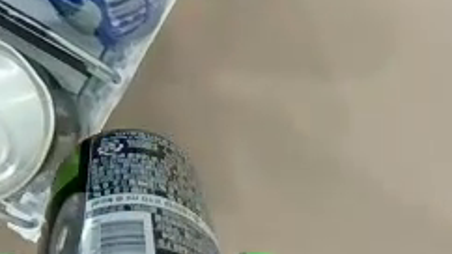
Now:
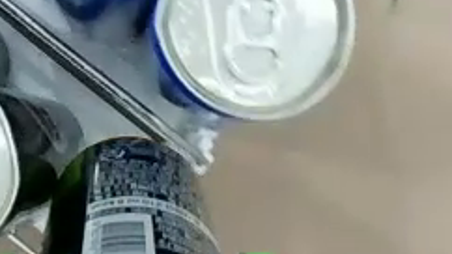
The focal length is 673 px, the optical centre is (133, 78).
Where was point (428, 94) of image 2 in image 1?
out of view
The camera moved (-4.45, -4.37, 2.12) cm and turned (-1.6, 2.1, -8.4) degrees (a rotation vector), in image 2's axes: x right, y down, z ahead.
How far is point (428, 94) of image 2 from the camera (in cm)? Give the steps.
Same point in image 1: out of view, so can't triangulate
Depth by eye ≈ 31.7 cm
